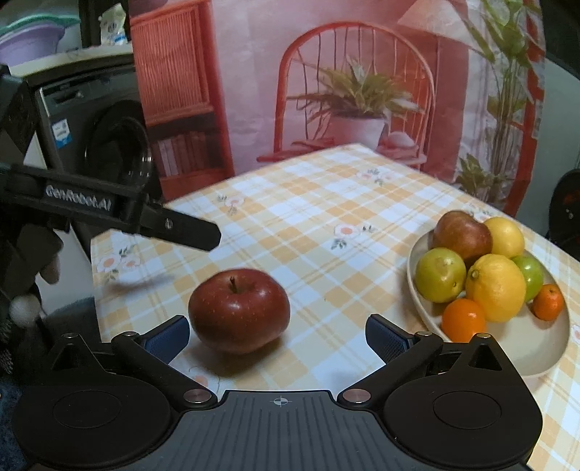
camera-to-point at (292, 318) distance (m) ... 0.221
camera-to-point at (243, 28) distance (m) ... 0.443
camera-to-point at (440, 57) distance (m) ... 0.454
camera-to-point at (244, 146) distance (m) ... 0.632
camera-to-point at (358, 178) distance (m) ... 0.429
